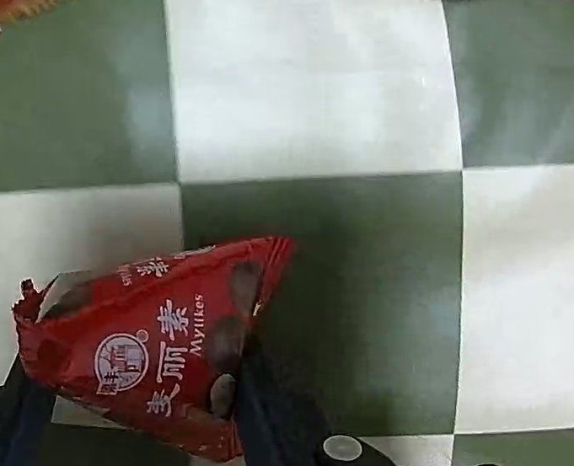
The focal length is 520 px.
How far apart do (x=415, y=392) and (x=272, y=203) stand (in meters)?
0.07

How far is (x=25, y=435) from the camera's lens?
0.08m

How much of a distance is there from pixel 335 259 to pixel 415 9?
73 millimetres

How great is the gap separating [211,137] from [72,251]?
2.03 inches

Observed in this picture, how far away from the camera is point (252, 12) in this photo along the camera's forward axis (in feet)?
0.45

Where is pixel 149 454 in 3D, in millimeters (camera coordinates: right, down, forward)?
(-39, 69, 147)

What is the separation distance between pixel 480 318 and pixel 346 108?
0.07 metres

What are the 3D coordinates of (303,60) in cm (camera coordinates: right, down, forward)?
(0.6, -4.6, 13.8)

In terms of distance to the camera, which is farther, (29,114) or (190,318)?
(29,114)

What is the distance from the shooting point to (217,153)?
0.458ft

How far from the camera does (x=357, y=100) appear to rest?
0.14 meters

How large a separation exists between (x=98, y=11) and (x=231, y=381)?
111 millimetres

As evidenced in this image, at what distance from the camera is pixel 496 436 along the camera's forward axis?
141mm

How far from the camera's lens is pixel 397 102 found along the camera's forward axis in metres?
0.14

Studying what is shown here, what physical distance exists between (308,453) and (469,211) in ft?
0.27

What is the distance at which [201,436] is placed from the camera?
0.11m

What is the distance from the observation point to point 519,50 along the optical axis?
0.450ft

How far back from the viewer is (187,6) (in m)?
0.14

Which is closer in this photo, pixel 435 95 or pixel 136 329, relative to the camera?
pixel 136 329

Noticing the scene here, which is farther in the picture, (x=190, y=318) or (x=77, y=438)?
(x=77, y=438)

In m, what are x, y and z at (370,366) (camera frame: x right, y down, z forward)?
(0.024, 0.036, 0.142)
